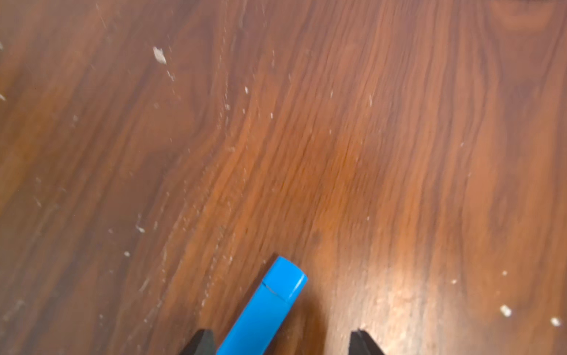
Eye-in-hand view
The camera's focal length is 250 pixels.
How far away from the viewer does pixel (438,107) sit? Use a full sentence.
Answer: Looking through the camera, pixel (438,107) is about 14.4cm away.
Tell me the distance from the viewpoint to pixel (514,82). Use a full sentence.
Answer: From the lens, pixel (514,82) is about 14.9cm away.
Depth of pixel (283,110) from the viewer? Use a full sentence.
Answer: Looking through the camera, pixel (283,110) is about 14.1cm away.
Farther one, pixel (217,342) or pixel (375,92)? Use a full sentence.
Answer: Of pixel (217,342) and pixel (375,92), the more remote from the camera is pixel (375,92).
